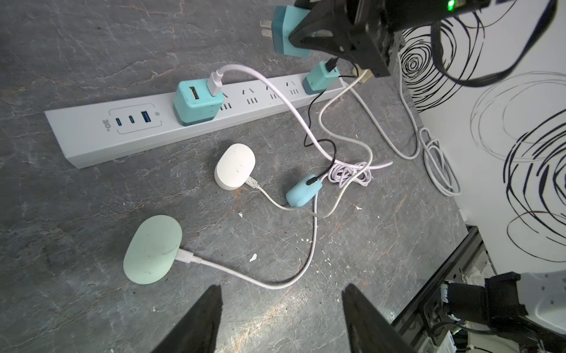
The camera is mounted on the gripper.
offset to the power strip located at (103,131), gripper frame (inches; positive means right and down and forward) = -7, -2, +5
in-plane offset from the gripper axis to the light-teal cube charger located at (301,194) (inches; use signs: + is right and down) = +1, +2
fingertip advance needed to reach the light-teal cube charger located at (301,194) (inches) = 7
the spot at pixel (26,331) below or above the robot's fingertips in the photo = below
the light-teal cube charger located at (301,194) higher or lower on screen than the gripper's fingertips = higher
